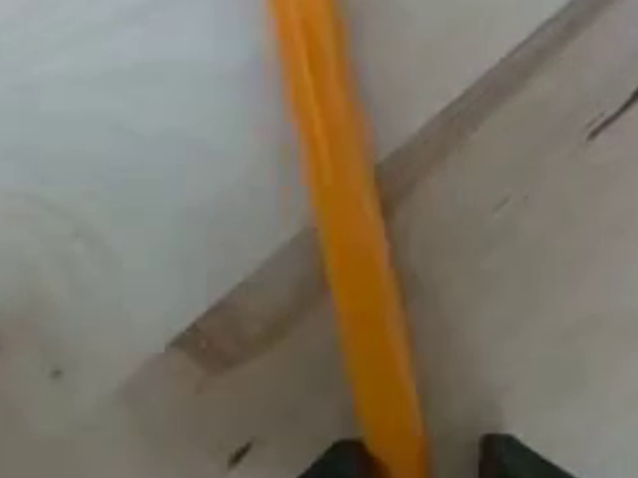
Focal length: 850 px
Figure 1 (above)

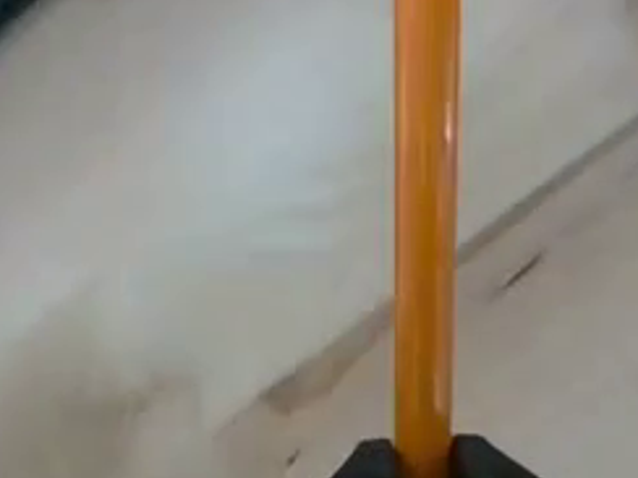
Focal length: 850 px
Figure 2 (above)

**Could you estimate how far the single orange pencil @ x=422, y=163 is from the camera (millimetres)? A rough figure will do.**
95

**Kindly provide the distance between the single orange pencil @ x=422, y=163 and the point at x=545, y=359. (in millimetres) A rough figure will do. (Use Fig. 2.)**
103

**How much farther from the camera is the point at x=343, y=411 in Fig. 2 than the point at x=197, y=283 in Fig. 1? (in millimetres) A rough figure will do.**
88

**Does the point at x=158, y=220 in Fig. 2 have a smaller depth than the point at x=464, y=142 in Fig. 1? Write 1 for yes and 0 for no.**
0

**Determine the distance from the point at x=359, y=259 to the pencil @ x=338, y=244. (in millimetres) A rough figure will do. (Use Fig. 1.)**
3

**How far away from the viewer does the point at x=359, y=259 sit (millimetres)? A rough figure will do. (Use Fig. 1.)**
96

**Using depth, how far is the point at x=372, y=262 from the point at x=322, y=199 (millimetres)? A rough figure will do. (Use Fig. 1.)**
9

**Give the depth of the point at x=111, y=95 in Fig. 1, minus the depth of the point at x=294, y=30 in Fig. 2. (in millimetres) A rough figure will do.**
-83

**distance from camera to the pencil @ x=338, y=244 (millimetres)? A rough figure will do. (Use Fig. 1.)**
96

